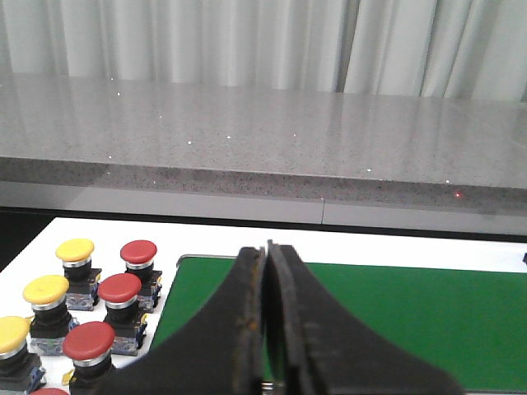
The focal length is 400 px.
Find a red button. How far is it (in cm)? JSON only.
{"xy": [88, 341], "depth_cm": 32.0}
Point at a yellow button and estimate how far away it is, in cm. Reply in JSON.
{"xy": [44, 290], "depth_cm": 37.0}
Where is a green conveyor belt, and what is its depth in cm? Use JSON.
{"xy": [458, 318], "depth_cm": 36.9}
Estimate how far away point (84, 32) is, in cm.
112.3
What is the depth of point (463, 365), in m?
0.32
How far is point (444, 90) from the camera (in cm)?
113.9
